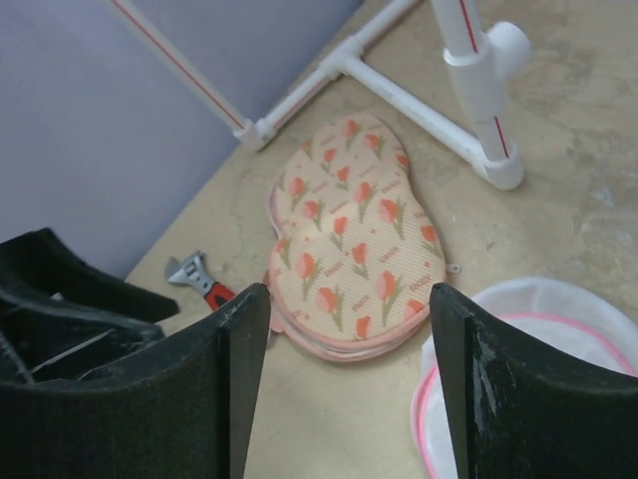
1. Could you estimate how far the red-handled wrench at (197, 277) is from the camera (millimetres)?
about 606 mm
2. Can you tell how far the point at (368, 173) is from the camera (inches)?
about 19.4 in
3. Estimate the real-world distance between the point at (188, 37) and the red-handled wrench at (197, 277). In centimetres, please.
about 36.4 cm
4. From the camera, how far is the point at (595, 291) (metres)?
about 0.337 m
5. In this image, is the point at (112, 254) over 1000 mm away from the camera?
no
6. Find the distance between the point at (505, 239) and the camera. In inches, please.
about 15.8 in
